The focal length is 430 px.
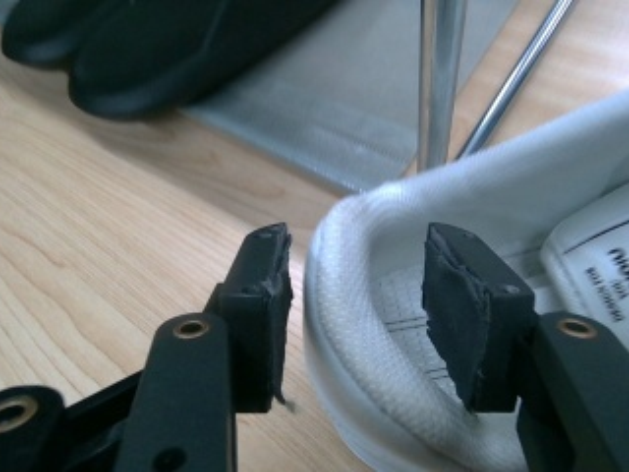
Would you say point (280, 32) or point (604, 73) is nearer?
point (604, 73)

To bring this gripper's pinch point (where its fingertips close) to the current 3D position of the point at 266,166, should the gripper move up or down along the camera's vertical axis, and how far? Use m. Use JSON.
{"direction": "up", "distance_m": 0.046}

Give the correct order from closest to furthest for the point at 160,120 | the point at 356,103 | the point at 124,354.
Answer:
the point at 124,354 → the point at 356,103 → the point at 160,120

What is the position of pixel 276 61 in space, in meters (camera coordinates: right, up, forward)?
(-0.023, 0.103, 0.254)

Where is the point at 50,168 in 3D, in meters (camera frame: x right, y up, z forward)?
(-0.166, 0.043, 0.269)

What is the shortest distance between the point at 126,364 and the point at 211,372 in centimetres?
16.3

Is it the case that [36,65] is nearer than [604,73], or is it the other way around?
[604,73]

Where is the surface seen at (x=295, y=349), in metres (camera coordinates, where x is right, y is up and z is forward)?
(-0.008, -0.049, 0.185)

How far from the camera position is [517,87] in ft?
0.696

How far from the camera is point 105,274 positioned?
226mm

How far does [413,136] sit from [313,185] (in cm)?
5.6

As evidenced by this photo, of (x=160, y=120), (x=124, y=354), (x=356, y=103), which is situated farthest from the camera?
(x=160, y=120)

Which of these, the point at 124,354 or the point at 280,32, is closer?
the point at 124,354

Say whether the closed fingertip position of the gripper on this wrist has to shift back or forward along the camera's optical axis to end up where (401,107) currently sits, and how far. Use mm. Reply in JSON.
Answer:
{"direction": "forward", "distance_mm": 108}

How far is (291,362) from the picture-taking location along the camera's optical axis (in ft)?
0.600

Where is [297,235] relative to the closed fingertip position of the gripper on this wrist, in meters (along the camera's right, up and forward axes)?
(-0.019, 0.009, 0.096)

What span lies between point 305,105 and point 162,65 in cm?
7.9

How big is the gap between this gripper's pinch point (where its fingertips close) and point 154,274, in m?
0.141

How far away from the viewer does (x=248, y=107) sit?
0.243 m

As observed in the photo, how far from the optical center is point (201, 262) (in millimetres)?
215

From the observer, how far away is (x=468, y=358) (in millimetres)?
80

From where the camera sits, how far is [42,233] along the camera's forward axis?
248mm

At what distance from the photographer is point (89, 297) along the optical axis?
0.728 ft

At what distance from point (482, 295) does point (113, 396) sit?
63mm

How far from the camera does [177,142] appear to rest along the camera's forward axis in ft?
0.827

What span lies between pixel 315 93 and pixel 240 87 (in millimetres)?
46

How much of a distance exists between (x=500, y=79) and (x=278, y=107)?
4.64 inches
